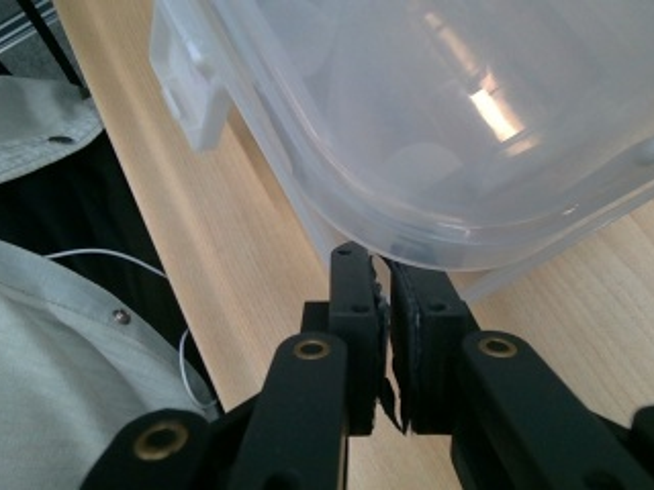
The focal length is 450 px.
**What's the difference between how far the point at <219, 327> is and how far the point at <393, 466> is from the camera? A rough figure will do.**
4 cm

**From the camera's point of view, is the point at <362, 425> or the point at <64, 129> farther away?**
the point at <64, 129>

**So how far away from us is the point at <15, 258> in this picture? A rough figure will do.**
25 cm

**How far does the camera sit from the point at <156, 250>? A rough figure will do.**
27 cm

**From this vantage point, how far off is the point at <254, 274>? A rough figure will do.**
25 cm

